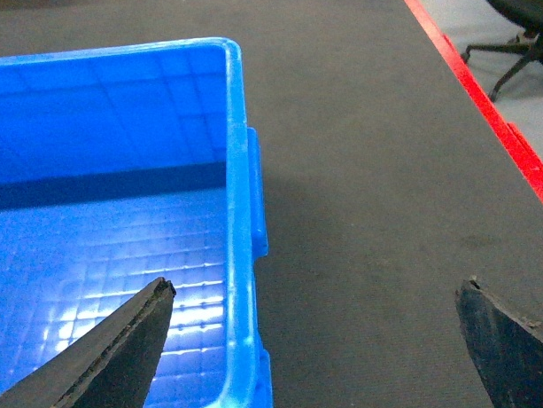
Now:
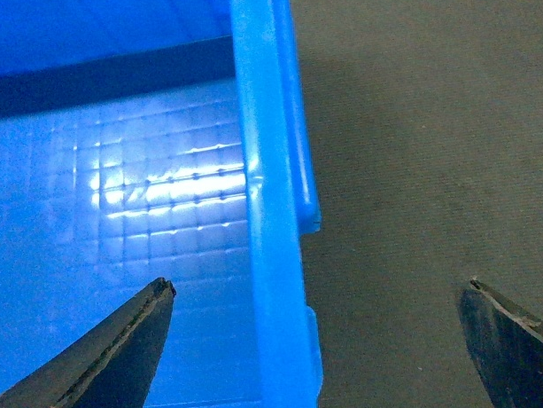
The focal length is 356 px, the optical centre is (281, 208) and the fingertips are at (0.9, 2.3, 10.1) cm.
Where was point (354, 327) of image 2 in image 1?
[300, 370]
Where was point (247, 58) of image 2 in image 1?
[232, 155]
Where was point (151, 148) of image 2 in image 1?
[153, 232]
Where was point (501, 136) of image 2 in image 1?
[405, 232]
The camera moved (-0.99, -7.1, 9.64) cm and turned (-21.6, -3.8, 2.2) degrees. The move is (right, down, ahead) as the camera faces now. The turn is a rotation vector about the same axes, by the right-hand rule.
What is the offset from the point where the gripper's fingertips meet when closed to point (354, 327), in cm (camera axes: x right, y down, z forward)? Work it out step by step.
Match in image 1: (300, 370)
Lens distortion: small
With the camera's turn undone = (300, 370) rotated by (21.6, 3.8, -2.2) degrees = (325, 225)
Parallax in y = 225 - 327 = -102 px
Pixels from centre = 225 - 208 = 17 px
Depth = (focal length * move down - pixels from centre * move ahead) / parallax = (356 * (-7.1) - 17 * 9.64) / (-102) = (-2527.6 - 163.88) / (-102) = -2691.48 / (-102) = 26.4 cm
Right of the camera = (x - centre x) * depth / focal length = (354 - 281) * 26.4 / 356 = 5.4 cm
Down from the camera = (y - centre y) * depth / focal length = (327 - 208) * 26.4 / 356 = 8.8 cm
From the fingertips = (right, down, depth) - fingertips = (5.4, 8.8, 26.4) - (0.9, 2.3, 10.1) = (4.5, 6.5, 16.3) cm
Between the fingers? no
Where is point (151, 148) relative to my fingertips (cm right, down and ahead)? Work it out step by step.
Match in image 1: (153, 232)
Lens distortion: small
With the camera's turn undone = (153, 232) rotated by (21.6, 3.8, -2.2) degrees = (173, 100)
Parallax in y = 100 - 148 = -48 px
Pixels from centre = 100 - 208 = -108 px
Depth = (focal length * move down - pixels from centre * move ahead) / parallax = (356 * (-7.1) - (-108) * 9.64) / (-48) = (-2527.6 - (-1041.12)) / (-48) = -1486.48 / (-48) = 31.0 cm
Right of the camera = (x - centre x) * depth / focal length = (151 - 281) * 31.0 / 356 = -11.3 cm
Down from the camera = (y - centre y) * depth / focal length = (148 - 208) * 31.0 / 356 = -5.2 cm
From the fingertips = (right, down, depth) - fingertips = (-11.3, -5.2, 31.0) - (0.9, 2.3, 10.1) = (-12.2, -7.5, 20.9) cm
Between the fingers? no
